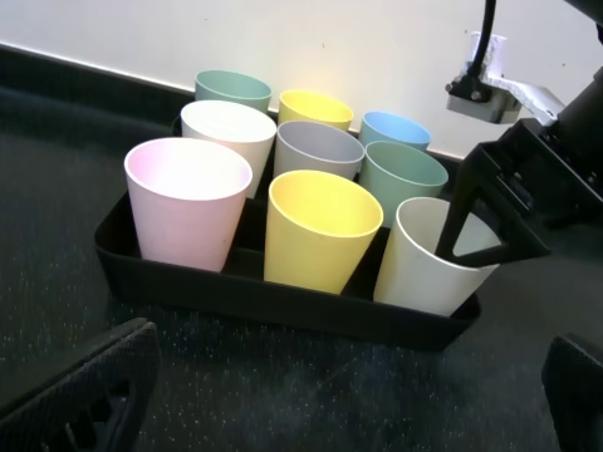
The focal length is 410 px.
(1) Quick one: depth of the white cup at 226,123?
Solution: 37.5 centimetres.
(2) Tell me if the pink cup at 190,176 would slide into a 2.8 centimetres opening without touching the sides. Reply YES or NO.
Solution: NO.
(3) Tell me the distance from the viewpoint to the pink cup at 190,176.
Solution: 30.4 centimetres.
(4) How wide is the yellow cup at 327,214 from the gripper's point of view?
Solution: 7.0 centimetres.
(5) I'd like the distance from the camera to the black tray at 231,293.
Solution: 28.6 centimetres.
